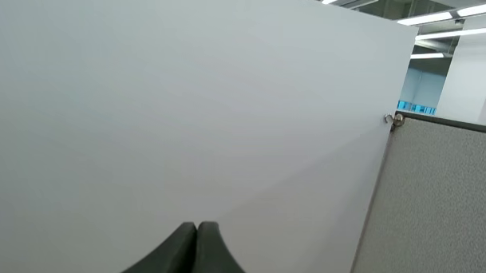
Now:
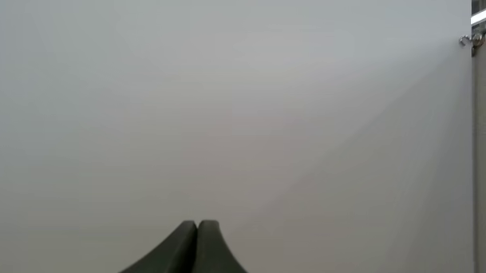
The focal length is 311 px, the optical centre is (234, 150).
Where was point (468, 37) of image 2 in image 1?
[392, 116]
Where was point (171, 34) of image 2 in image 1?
[73, 43]
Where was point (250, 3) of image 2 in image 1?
[182, 27]
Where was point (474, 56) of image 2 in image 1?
[392, 132]
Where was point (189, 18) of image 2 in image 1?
[100, 27]
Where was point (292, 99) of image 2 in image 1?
[210, 147]
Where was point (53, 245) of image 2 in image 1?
out of view
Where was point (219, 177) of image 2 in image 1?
[114, 218]
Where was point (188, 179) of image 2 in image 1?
[77, 216]
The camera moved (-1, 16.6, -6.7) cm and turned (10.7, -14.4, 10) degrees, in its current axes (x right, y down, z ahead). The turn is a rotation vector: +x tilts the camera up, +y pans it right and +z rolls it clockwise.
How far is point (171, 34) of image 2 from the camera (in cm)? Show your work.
In image 1: (73, 43)
Lens distortion: small
Corrected for the turn = (73, 43) rotated by (-10.7, 14.4, -10) degrees = (157, 131)
Disparity in y = 131 − 34 = 97 px
Pixels from centre = 131 − 150 = -19 px
Depth = (focal length × move down − pixels from centre × move ahead) / disparity = (311 × 16.6 − (-19) × (-6.7)) / 97 = (5162.6 − 127.3) / 97 = 5035.3 / 97 = 51.9 cm
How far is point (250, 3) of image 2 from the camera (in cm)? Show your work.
In image 1: (182, 27)
Lens distortion: small
Corrected for the turn = (182, 27) rotated by (-10.7, 14.4, -10) degrees = (247, 95)
Disparity in y = 95 − 3 = 92 px
Pixels from centre = 95 − 150 = -55 px
Depth = (focal length × move down − pixels from centre × move ahead) / disparity = (311 × 16.6 − (-55) × (-6.7)) / 92 = (5162.6 − 368.5) / 92 = 4794.1 / 92 = 52.1 cm
